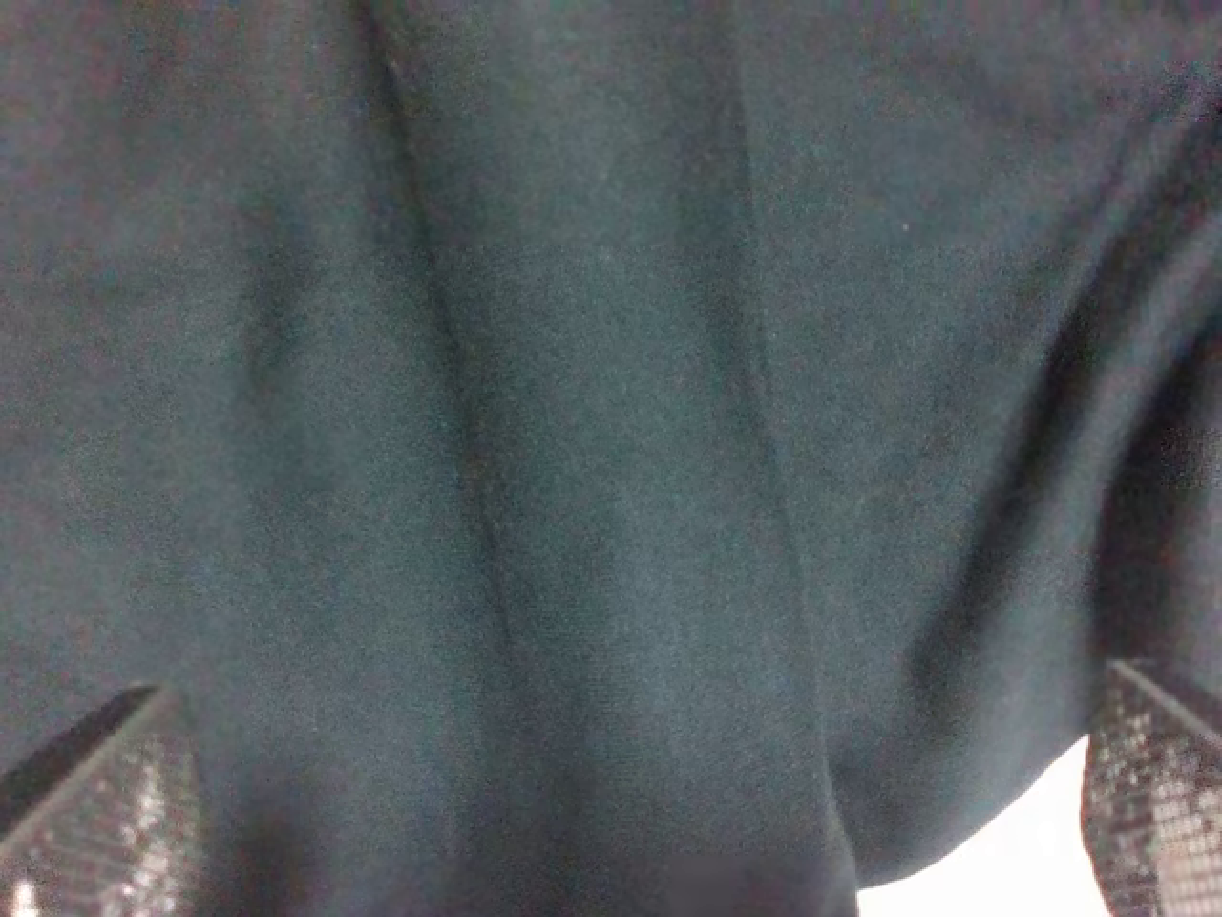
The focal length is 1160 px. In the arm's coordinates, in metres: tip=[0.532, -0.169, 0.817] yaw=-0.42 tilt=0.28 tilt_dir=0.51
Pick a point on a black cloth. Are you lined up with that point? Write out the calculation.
Black cloth: pixel (527, 612)
Where the gripper would land: (546, 577)
Error right in the image: about -0.003 m
Error up in the image: about -0.006 m
Image right, in the arm's axes = (cos(yaw), sin(yaw)) = (cos(-0.42), sin(-0.42)) = (0.913, -0.408)
Image up, in the arm's axes = (-sin(yaw), cos(yaw)) = (0.408, 0.913)
Move = error right * image right + error up * image up = -0.003 * (0.913, -0.408) + (-0.006) * (0.408, 0.913) = (-0.005, -0.004) m
Goal = tip + move = (0.532, -0.169) + (-0.005, -0.004) = (0.527, -0.173) m
Distance to move = sqrt((-0.005)^2 + (-0.004)^2) = 0.006 m
Lined up (within 0.02 m)? 0.006 < 0.02, so yes
